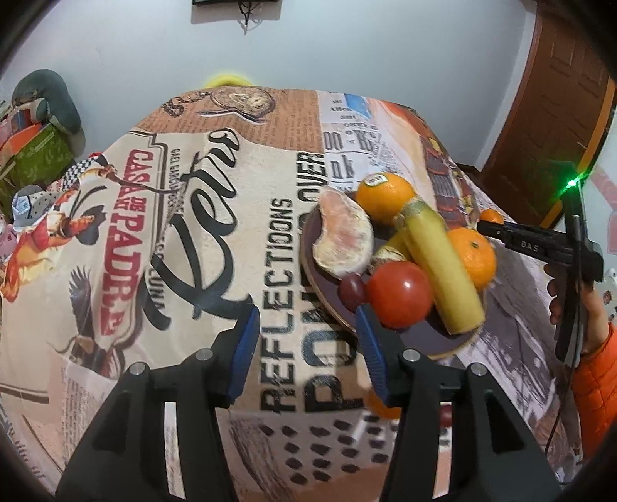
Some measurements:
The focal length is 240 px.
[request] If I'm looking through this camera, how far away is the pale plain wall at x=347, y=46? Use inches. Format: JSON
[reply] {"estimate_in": 34.4}
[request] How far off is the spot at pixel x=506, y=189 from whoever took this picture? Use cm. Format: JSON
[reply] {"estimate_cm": 146.7}
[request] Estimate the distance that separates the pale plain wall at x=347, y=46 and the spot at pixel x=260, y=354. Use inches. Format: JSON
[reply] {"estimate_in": 52.8}
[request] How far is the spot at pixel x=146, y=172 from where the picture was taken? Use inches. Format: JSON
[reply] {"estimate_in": 9.4}
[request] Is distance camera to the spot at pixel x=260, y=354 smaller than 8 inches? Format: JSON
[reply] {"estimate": true}
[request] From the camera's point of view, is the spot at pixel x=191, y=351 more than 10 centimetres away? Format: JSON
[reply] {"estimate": true}
